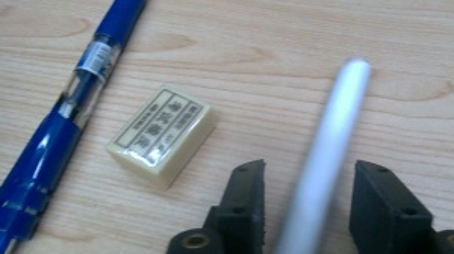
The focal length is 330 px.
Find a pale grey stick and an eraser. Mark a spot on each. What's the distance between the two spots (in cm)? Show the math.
Pale grey stick: at (320, 182), depth ≈ 11.2 cm
Eraser: at (162, 135), depth ≈ 11.0 cm
Gap in the image plane ≈ 5.5 cm
Depth gap = 11.2 - 11.0 = 0.2 cm
Distance = sqrt(gap in the image plane^2 + depth gap^2) = sqrt(5.5^2 + 0.2^2) = 5.5 cm
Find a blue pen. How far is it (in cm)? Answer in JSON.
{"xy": [53, 130], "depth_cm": 11.4}
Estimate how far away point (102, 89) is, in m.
0.133
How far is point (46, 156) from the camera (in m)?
0.110
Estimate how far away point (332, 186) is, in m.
0.114
